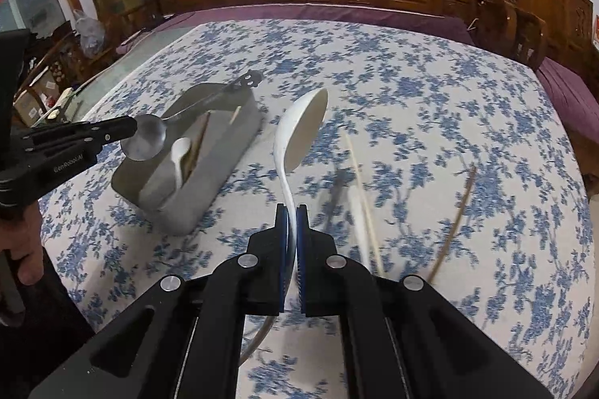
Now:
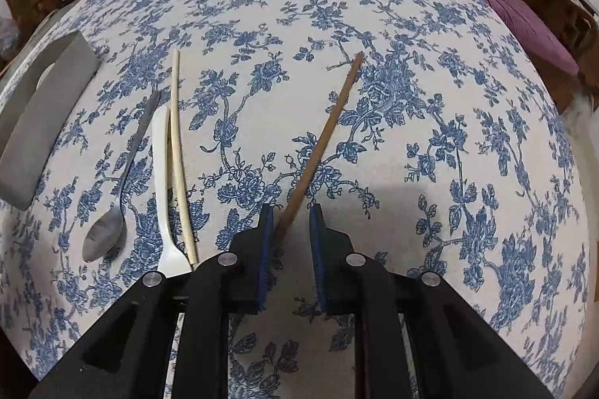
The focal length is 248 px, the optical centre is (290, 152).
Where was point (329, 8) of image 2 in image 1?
[450, 118]
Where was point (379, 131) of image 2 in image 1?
[481, 220]
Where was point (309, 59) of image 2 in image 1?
[443, 165]
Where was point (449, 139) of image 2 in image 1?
[515, 226]
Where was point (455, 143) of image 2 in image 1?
[518, 229]
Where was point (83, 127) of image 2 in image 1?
[264, 181]
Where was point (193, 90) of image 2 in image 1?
[371, 176]
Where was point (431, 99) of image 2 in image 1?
[509, 199]
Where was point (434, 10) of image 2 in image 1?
[515, 120]
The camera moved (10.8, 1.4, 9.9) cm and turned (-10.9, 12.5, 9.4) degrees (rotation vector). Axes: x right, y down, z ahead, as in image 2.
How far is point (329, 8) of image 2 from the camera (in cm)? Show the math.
Same point in image 1: (450, 118)
Lens distortion: too large to triangulate
Estimated depth ≈ 23.5 cm
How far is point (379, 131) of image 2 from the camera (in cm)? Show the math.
Same point in image 1: (481, 220)
Lens distortion: too large to triangulate
Estimated depth ≈ 15.4 cm
